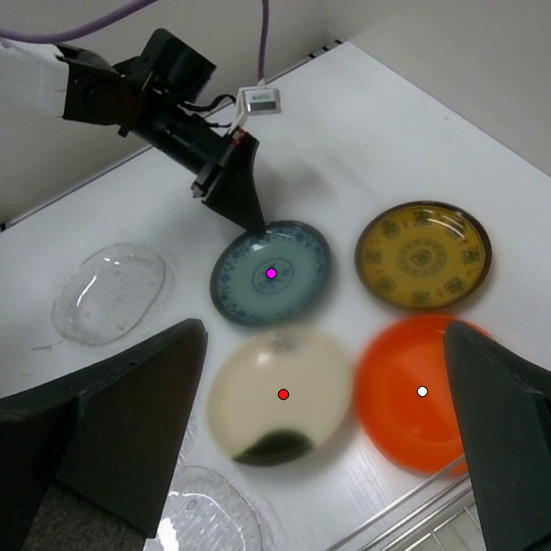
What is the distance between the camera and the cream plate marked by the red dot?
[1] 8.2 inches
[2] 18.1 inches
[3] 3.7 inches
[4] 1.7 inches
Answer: 2
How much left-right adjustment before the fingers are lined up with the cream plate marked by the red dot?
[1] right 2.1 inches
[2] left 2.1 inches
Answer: 2
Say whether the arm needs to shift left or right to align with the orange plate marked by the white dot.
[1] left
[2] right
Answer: 2
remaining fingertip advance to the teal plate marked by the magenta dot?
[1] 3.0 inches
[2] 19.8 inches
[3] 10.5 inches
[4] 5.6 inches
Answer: 3
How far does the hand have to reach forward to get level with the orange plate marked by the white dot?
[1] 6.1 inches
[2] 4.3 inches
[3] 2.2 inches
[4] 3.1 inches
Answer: 2
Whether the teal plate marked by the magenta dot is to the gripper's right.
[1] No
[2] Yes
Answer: 1
